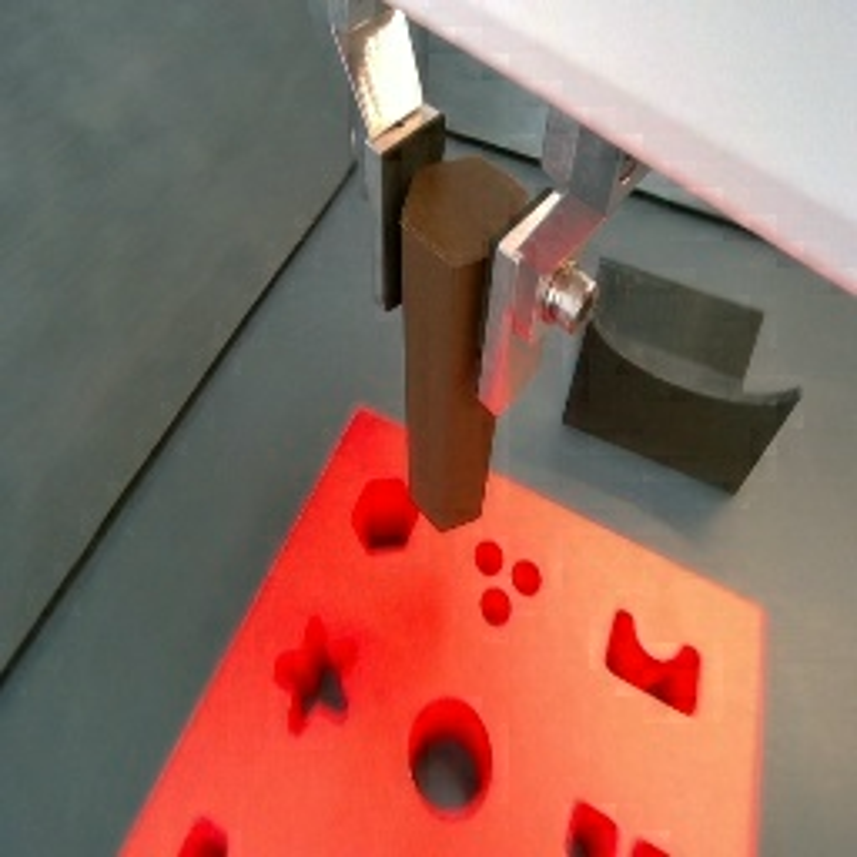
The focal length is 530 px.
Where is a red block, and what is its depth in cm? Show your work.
Pixel: (600, 694)
Endpoints: (239, 634), (761, 634)
Size in pixels = 761 - 239 = 522 px
Actual size ≈ 25.2 cm
Distance from the camera = focal length * actual size / size in pixels = 530 * 25.2 / 522 = 25.6 cm
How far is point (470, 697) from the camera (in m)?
0.24
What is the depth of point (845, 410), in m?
0.38
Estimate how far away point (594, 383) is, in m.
0.34
